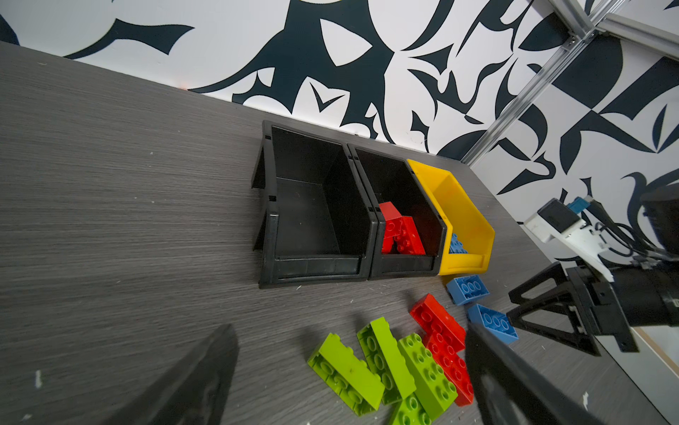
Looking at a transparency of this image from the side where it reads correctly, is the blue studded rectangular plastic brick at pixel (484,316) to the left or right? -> right
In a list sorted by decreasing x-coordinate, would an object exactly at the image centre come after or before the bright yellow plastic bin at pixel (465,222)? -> after
